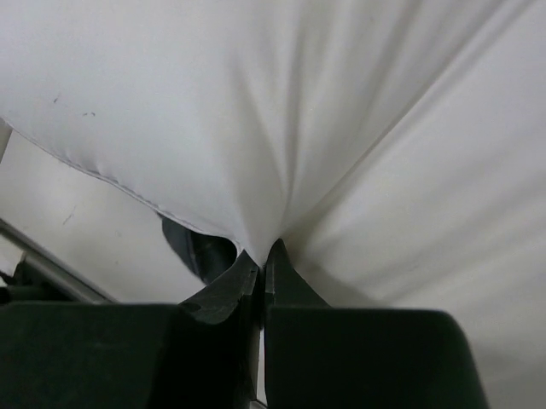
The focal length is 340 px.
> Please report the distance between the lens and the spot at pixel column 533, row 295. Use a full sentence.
The spot at pixel column 533, row 295 has a depth from the camera of 20.9 centimetres.
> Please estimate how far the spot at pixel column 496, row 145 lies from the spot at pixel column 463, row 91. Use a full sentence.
The spot at pixel column 463, row 91 lies at a distance from the spot at pixel column 496, row 145 of about 4.1 centimetres.
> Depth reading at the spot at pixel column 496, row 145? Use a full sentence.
Relative to the camera, the spot at pixel column 496, row 145 sits at a depth of 21.1 centimetres.
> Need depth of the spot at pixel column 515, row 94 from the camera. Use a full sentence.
Looking through the camera, the spot at pixel column 515, row 94 is about 21.0 centimetres away.
